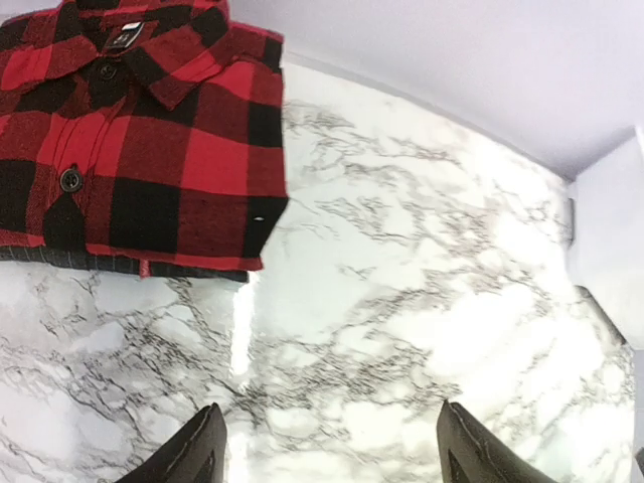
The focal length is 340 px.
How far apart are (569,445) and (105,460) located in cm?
52.5

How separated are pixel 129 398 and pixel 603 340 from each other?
64.7 cm

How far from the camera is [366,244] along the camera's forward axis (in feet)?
0.942

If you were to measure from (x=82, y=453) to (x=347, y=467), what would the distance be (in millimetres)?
193

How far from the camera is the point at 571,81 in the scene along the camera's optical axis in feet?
1.059

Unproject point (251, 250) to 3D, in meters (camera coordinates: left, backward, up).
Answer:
(0.045, -0.196, -0.001)

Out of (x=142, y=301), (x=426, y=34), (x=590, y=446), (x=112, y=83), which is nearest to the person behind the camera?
(x=112, y=83)

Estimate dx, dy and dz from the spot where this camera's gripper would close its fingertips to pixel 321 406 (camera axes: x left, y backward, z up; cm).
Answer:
(0.6, -13.8, -6.3)

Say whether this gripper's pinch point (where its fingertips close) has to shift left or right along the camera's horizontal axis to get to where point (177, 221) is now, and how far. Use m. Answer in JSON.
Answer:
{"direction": "left", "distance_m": 0.082}

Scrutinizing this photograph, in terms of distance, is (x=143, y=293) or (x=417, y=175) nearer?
(x=143, y=293)

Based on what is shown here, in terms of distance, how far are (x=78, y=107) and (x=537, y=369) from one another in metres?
0.495

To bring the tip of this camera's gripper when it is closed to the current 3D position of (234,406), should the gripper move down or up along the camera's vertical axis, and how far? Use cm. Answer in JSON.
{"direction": "down", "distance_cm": 5.4}

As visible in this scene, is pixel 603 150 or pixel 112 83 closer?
pixel 112 83

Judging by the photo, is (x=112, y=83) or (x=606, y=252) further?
(x=606, y=252)

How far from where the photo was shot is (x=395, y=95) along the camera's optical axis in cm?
36.5

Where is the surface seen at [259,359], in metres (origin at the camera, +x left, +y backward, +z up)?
(0.048, -0.224, -0.077)

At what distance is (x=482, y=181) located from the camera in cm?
38.4

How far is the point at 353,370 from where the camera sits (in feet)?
0.819

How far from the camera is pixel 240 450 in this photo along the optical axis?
200 millimetres

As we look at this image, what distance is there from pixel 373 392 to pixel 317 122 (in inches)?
9.60

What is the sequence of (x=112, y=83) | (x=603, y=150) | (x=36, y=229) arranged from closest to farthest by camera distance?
(x=36, y=229)
(x=112, y=83)
(x=603, y=150)

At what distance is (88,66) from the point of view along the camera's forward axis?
0.511 ft

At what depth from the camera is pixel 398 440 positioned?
9.68 inches

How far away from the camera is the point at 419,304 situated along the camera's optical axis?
0.291 metres

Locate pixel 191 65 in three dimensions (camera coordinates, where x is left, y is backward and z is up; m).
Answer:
(0.088, -0.186, 0.118)

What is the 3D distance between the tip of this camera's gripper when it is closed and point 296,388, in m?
0.146

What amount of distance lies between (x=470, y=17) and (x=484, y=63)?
0.069 m
